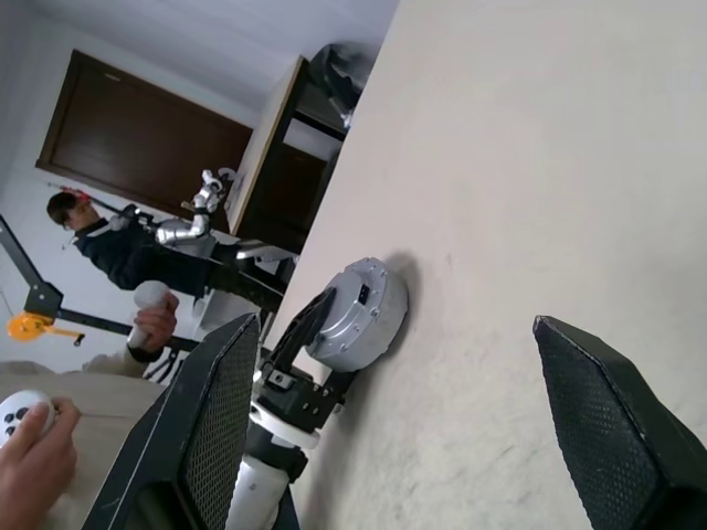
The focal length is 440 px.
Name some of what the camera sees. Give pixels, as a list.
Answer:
- person (105, 237)
- dark door (143, 142)

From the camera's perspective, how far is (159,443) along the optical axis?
0.064 meters

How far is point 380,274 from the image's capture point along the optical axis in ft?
1.059

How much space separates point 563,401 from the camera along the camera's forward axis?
89 mm

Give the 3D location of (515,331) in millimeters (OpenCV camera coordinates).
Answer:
(85, 36, 217)

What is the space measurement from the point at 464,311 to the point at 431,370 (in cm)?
4.3

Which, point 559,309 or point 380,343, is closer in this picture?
point 559,309

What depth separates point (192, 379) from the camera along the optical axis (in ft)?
0.245

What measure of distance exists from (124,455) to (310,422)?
0.253 metres

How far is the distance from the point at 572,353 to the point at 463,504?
16.1 cm

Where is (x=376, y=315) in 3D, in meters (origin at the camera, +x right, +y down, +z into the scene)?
(0.021, 0.037, 0.302)

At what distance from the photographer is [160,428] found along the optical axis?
66 mm

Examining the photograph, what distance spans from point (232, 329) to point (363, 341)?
21.2 cm

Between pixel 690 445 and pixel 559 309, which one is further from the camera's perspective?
pixel 559 309

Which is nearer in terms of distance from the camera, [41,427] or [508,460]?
[508,460]

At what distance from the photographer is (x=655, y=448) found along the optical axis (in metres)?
0.063

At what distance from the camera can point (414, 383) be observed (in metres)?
0.279

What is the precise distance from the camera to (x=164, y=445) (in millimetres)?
63
